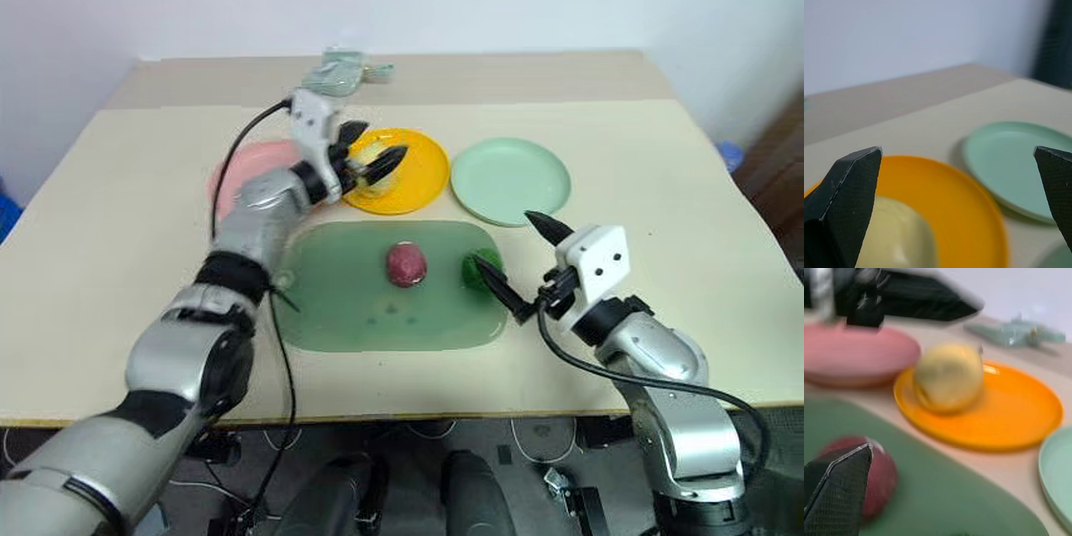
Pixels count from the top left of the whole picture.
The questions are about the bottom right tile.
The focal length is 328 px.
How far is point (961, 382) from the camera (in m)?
0.326
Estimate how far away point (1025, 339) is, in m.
0.613
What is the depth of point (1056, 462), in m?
0.306
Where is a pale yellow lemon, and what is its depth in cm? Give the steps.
Location: (948, 377)
Edge pixels: (948, 343), (948, 412)
Apparent size = 412 - 343 = 69 px
Real size ≈ 7.4 cm
Depth = focal length × real size / apparent size = 328 × 7.4 / 69 = 35.2 cm
